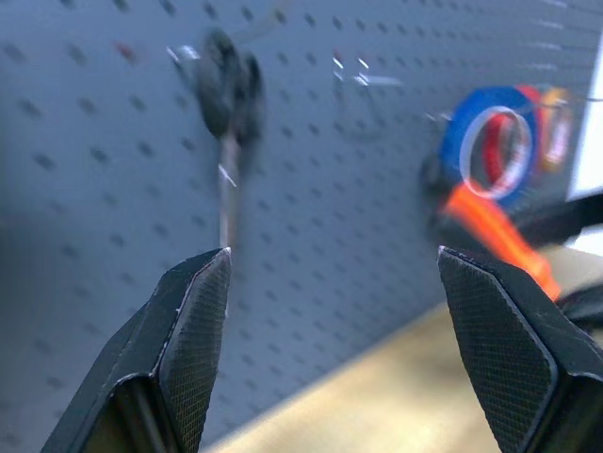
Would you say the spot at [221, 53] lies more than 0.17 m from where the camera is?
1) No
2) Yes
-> 2)
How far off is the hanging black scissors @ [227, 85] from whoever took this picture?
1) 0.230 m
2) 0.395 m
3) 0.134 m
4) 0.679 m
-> 1)
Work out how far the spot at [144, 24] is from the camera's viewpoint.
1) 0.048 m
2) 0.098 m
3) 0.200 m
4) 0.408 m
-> 3)
